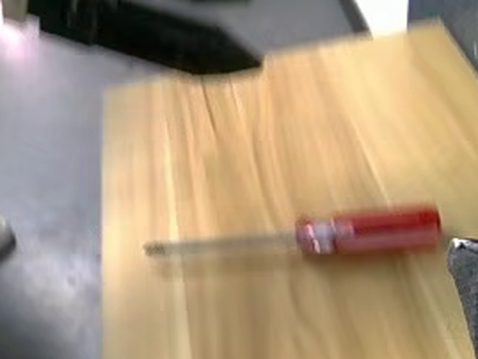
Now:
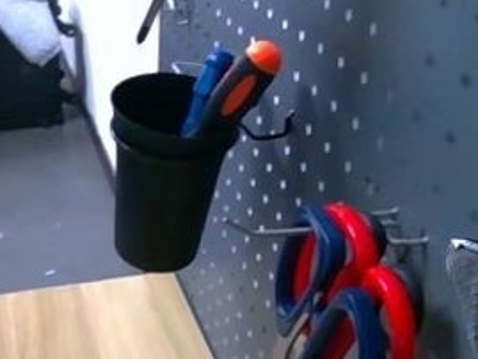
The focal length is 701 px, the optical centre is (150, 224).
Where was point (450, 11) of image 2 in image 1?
out of view
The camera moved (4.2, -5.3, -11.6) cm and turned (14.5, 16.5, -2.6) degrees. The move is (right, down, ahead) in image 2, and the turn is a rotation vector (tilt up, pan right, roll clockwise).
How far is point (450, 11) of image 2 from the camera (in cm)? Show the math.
In image 1: out of view, so can't triangulate
Depth by eye ≈ 27.6 cm
